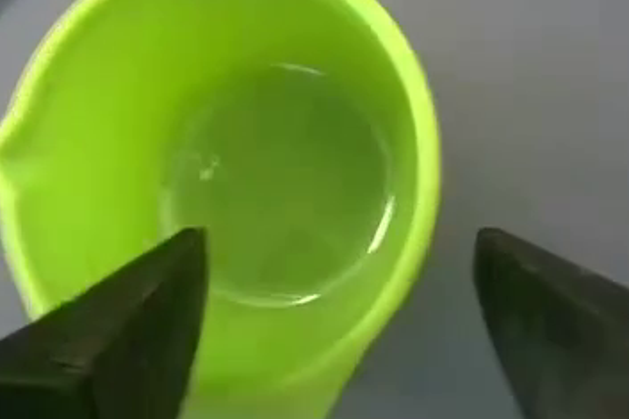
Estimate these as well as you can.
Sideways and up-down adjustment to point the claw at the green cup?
left 2.8 centimetres, then up 1.4 centimetres
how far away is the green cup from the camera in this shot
14.8 centimetres
